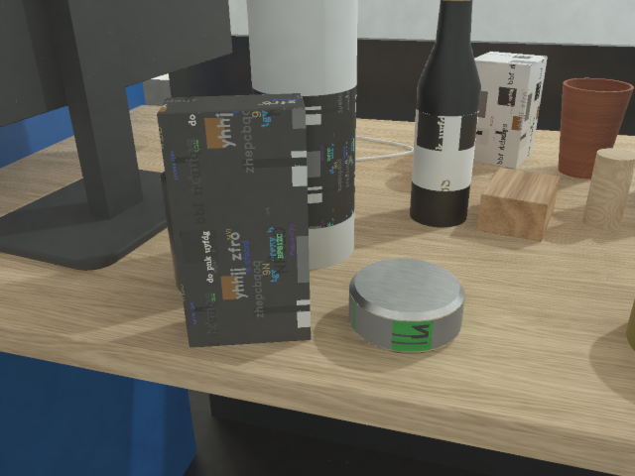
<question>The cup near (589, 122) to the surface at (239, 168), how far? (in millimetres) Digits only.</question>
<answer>487</answer>
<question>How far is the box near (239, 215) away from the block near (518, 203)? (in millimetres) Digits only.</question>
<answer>302</answer>
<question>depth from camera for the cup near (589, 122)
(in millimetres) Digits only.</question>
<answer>677</answer>
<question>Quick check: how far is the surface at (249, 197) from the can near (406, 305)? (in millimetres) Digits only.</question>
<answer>132</answer>
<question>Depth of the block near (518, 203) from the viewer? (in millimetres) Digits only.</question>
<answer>559</answer>
